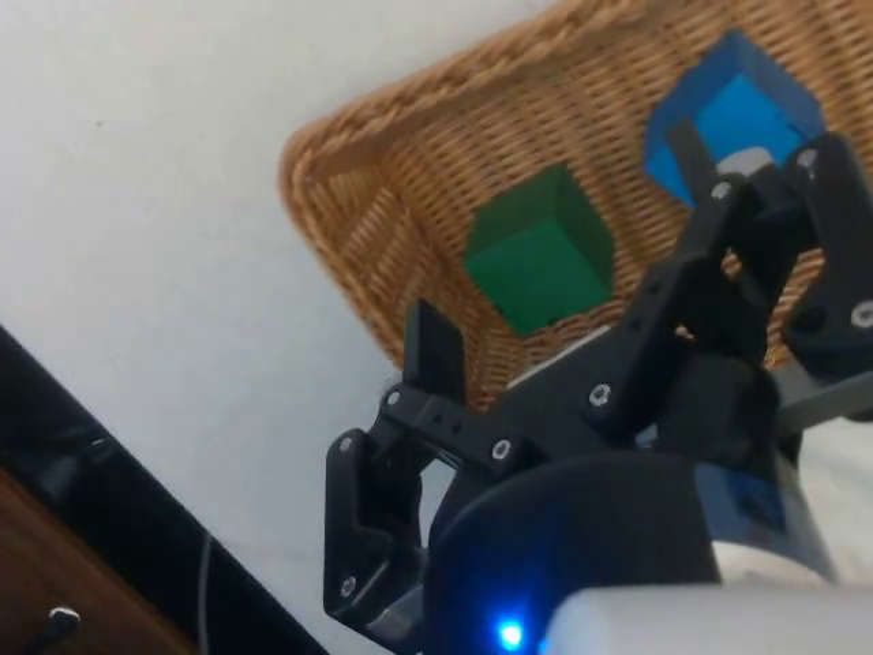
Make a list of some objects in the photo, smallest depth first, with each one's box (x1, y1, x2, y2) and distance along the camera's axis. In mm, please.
- blue cube: [644, 31, 827, 205]; 304 mm
- green cube: [464, 165, 614, 336]; 363 mm
- wicker basket: [281, 0, 873, 407]; 416 mm
- brown wooden drawer: [0, 469, 195, 655]; 819 mm

